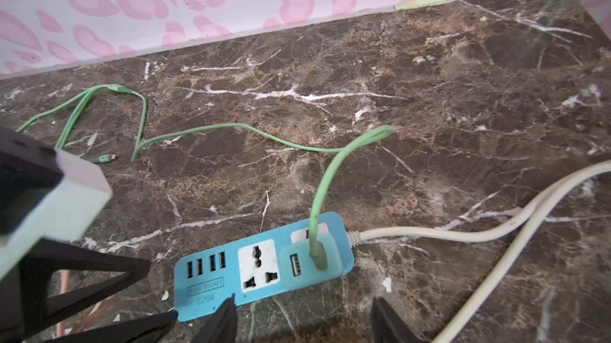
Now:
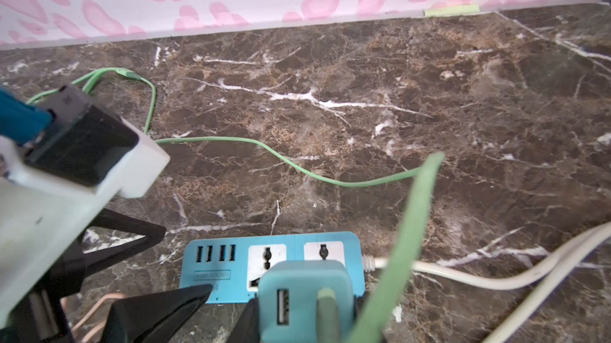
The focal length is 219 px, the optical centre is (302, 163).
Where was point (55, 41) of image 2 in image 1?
[49, 67]
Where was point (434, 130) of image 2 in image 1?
[410, 110]
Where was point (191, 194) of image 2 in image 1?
[184, 193]
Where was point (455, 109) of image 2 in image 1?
[428, 90]
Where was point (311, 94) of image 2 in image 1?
[293, 90]
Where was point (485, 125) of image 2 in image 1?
[458, 101]
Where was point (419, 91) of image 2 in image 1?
[394, 76]
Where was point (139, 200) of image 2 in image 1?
[134, 204]
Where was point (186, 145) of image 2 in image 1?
[177, 149]
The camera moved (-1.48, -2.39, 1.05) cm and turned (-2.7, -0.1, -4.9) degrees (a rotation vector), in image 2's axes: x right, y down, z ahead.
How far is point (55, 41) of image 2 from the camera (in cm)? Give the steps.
Match in image 1: (49, 67)
Lens distortion: small, but non-square pixels can throw off triangulation
Depth by eye ≈ 39.6 cm
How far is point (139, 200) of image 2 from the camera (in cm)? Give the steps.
Match in image 1: (134, 204)
Lens distortion: small
Corrected for the turn = (134, 204) rotated by (2.7, 0.1, 4.9) degrees = (133, 179)
Shift in y = 179 - 200 = -21 px
Pixels from centre = 179 - 163 = 16 px
Depth = (focal length × move down - pixels from centre × move ahead) / shift = (219 × (-2.39) - 16 × 1.05) / (-21) = (-523.41 - 16.8) / (-21) = -540.21 / (-21) = 25.7 cm
